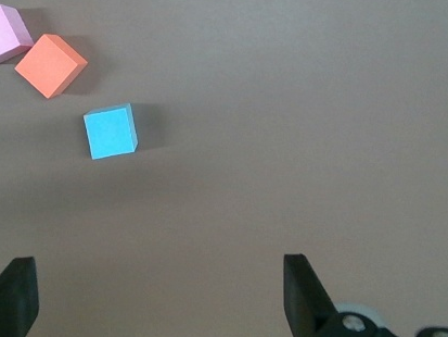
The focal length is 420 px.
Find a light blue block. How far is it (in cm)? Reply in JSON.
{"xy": [111, 128], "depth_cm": 56.2}
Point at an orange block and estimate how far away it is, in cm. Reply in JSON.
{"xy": [50, 65], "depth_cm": 55.1}
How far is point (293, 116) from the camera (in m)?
0.620
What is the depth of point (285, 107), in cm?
61.8
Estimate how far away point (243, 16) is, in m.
0.603
